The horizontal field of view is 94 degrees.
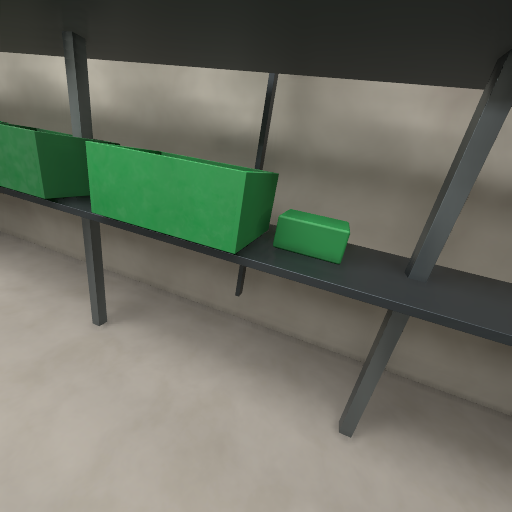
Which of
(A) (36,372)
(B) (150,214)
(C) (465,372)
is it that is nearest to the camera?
(B) (150,214)

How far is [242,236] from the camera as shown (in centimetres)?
77.9

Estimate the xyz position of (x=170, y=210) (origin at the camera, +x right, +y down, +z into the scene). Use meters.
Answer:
(-0.282, -0.150, 0.787)

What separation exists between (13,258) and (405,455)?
3.20 metres

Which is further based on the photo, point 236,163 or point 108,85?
point 108,85

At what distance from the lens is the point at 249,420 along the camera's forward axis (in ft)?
3.81

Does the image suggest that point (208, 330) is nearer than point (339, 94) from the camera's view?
No

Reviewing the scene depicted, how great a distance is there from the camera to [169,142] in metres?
1.64

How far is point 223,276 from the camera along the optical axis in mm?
1824

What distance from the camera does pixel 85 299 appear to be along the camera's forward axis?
1790mm

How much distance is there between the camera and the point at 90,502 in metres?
0.81

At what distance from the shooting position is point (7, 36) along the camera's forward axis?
1210 millimetres

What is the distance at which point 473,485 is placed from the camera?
105.9 centimetres

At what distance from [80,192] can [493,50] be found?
5.026 ft

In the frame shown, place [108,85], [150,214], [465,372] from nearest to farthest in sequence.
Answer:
[150,214] < [465,372] < [108,85]

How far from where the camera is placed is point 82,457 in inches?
36.34

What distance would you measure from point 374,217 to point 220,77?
3.995ft

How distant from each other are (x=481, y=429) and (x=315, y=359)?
0.94 metres

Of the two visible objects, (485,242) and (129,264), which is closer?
(485,242)

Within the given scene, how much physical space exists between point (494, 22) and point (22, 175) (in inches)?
61.45

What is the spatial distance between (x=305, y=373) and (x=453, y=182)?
1253 mm

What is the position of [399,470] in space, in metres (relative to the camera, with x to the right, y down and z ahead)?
(0.641, 0.958, 1.065)

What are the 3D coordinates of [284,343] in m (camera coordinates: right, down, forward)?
(0.204, 0.626, 1.705)
